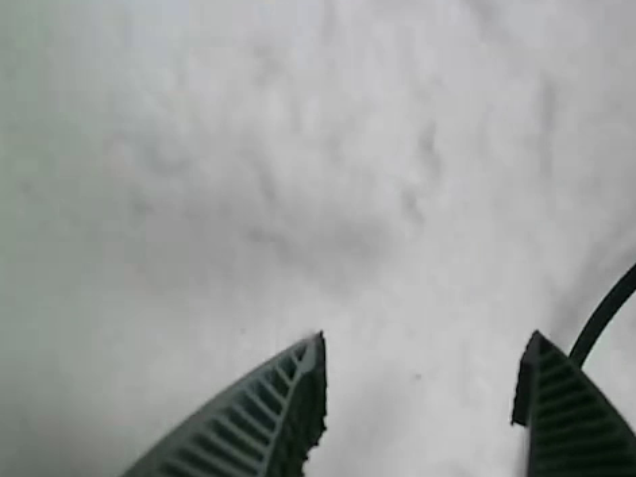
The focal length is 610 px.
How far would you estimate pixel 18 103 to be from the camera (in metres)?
0.16

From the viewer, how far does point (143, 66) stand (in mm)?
151

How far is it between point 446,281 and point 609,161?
0.155ft

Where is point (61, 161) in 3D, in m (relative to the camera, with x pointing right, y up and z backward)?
(-0.065, 0.020, -0.159)

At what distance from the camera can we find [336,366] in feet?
0.53

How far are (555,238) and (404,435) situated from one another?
6.4 cm

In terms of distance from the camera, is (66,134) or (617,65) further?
(66,134)

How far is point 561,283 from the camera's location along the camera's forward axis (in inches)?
5.79

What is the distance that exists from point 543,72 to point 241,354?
0.336 ft

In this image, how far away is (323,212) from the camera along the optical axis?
0.15 m

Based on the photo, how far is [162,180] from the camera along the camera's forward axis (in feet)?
0.51

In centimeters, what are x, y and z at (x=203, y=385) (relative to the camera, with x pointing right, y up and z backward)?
(-3.1, -4.0, -16.7)

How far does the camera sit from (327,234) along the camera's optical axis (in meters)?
0.15

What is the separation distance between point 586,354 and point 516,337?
0.056 feet

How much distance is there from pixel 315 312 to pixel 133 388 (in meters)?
0.06

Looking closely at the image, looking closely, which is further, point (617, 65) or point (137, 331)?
point (137, 331)

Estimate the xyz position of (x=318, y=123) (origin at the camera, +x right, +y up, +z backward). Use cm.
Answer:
(0.0, 2.8, -14.7)

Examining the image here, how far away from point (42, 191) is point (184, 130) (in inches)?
1.63

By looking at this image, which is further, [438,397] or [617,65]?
[438,397]

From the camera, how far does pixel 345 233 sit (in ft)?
0.50

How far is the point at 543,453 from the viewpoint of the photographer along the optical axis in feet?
0.30
